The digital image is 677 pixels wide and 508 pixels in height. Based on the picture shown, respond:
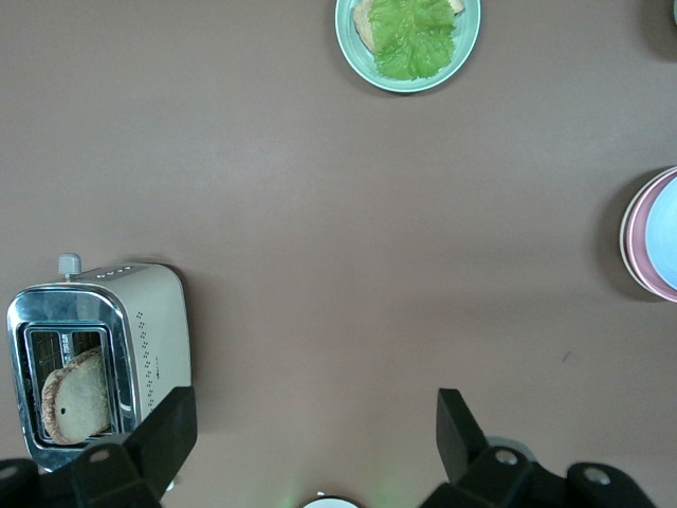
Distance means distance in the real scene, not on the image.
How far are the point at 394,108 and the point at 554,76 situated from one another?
0.232m

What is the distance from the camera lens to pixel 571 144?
594mm

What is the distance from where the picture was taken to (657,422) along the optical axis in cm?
64.9

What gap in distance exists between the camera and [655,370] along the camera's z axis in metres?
0.637

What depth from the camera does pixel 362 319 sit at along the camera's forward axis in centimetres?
64.6

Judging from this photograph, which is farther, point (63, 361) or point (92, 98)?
point (92, 98)

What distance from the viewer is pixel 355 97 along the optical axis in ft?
1.958

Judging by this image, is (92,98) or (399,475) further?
(399,475)

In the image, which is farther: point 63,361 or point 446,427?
point 63,361

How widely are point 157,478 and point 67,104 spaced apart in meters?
0.682

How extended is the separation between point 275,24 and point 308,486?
734 millimetres

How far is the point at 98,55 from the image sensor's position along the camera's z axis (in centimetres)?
60.4

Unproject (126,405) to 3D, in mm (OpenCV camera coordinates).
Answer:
(-266, 182, 502)

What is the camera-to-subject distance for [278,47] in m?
0.591

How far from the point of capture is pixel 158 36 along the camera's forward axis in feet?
1.955

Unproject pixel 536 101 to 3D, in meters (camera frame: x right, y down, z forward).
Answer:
(0.281, -0.227, 0.586)

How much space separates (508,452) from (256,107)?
594mm
